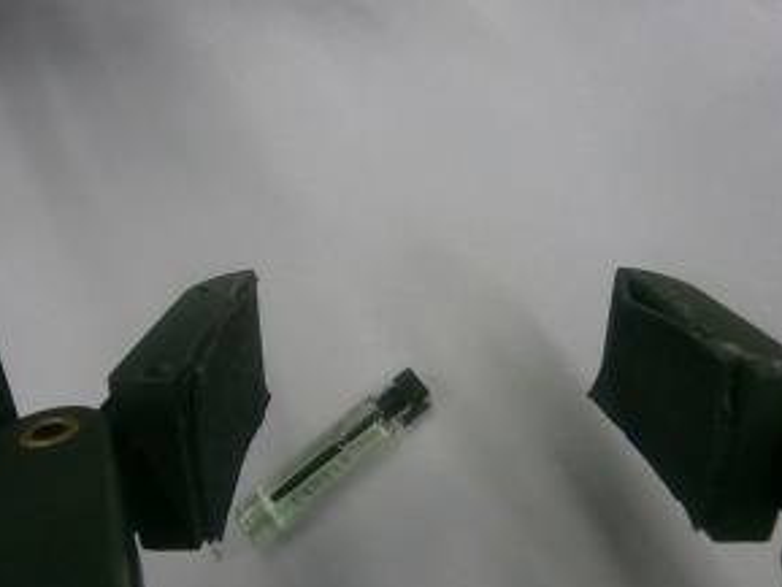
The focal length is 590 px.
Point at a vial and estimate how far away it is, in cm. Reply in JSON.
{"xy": [385, 412], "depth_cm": 13.3}
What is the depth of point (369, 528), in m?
0.131
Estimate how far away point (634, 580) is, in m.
0.115
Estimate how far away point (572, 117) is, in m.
0.152
